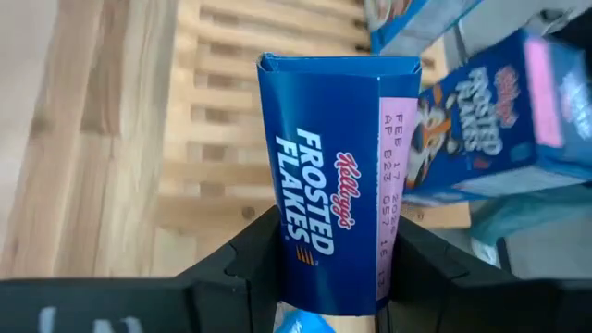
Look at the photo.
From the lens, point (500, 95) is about 15.4 cm away.
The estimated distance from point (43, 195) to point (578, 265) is 250.0 cm.
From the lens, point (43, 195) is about 30.8 cm away.
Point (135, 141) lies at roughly 35.2 cm from the camera.
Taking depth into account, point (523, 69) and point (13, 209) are 43.0 cm apart.
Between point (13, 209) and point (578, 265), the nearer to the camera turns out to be point (13, 209).
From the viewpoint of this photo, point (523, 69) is 14.4 cm away.
